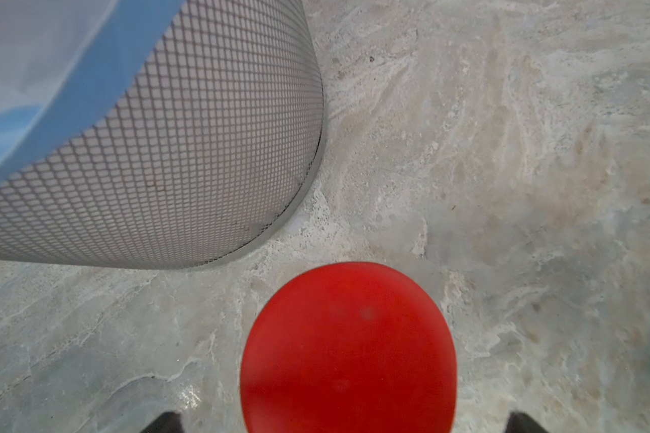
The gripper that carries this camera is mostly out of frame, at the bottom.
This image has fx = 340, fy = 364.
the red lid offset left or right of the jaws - Left by 1 millimeter
